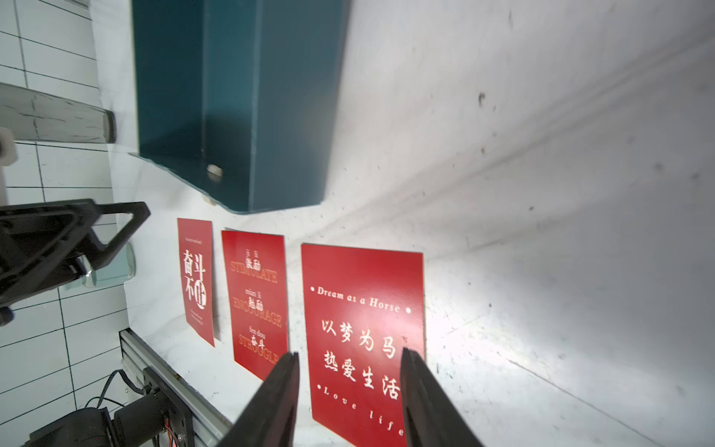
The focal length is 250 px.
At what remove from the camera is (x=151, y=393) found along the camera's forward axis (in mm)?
420

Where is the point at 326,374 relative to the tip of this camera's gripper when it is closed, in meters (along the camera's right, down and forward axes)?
(-0.017, 0.059, 0.099)

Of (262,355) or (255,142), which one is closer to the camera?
(255,142)

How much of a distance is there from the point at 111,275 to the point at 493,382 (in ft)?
1.996

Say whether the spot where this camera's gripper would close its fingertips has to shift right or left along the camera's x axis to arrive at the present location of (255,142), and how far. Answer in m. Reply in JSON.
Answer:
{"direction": "left", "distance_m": 0.047}

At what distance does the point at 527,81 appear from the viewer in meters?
0.108

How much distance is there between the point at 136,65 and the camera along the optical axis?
0.216 m

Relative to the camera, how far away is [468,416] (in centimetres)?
13.4

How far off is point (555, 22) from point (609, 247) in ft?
0.284

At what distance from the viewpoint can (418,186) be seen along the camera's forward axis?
140 mm

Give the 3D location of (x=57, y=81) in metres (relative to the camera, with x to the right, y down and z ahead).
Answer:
(-0.631, -0.287, 0.541)

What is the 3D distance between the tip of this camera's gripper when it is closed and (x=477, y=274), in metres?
0.076

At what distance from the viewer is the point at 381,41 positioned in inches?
5.73

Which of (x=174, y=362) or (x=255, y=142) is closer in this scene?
(x=255, y=142)

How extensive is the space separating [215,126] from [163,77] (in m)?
0.055

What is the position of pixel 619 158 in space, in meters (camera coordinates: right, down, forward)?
(0.101, -0.023, 0.093)

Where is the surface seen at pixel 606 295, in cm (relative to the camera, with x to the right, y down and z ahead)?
(10.2, 2.6, 9.8)

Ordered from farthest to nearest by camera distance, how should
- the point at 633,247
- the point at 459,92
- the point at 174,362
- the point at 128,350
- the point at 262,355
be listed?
the point at 128,350, the point at 174,362, the point at 262,355, the point at 459,92, the point at 633,247

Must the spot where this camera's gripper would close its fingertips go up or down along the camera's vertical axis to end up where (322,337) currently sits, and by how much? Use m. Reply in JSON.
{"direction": "down", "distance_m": 0.032}

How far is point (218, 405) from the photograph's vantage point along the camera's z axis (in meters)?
0.316

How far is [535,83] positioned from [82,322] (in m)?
0.876

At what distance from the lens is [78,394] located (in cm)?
57.1

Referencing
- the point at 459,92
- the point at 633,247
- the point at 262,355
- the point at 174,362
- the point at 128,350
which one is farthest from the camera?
the point at 128,350

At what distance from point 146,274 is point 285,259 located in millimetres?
398

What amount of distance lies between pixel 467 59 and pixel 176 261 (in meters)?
0.410

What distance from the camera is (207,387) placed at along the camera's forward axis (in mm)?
331

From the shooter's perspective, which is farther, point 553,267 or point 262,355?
point 262,355
